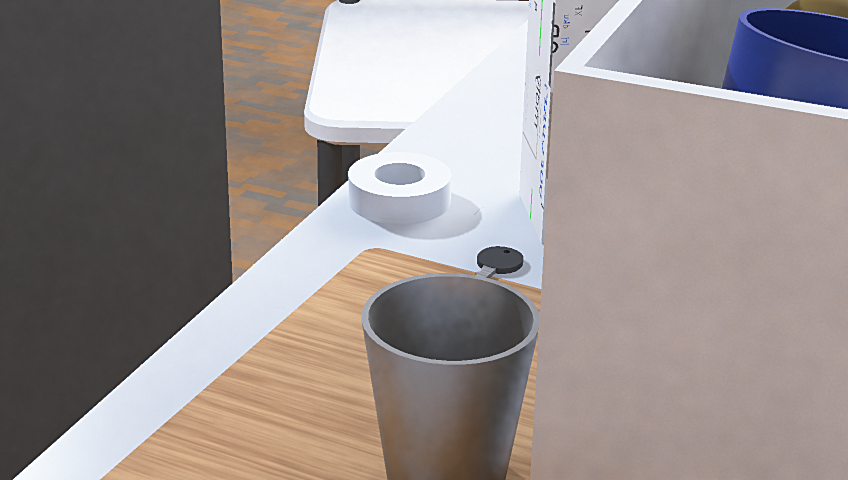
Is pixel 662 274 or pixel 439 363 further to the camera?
pixel 439 363

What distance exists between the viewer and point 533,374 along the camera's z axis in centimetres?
83.0

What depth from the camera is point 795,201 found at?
59.8 cm

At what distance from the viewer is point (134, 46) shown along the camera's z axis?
135.8 cm

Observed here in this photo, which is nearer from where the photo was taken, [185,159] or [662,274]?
[662,274]

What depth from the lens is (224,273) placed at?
62.84 inches

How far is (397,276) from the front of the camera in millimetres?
919

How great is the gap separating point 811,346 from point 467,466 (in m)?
0.169

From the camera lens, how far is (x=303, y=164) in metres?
2.750

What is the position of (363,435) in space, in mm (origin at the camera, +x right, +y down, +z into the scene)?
(-29, 95, 779)

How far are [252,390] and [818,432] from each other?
30.0 cm

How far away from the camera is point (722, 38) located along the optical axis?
2.879 ft

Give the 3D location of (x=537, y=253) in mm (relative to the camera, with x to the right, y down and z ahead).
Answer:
(67, 8, 947)

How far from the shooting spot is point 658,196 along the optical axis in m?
0.620

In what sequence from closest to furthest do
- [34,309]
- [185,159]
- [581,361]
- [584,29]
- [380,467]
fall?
1. [581,361]
2. [380,467]
3. [584,29]
4. [34,309]
5. [185,159]

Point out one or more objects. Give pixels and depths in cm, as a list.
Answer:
- cup [442,397]: 68.7 cm
- key [498,261]: 92.9 cm

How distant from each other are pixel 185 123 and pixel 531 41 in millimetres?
583

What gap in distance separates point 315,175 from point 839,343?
2.129m
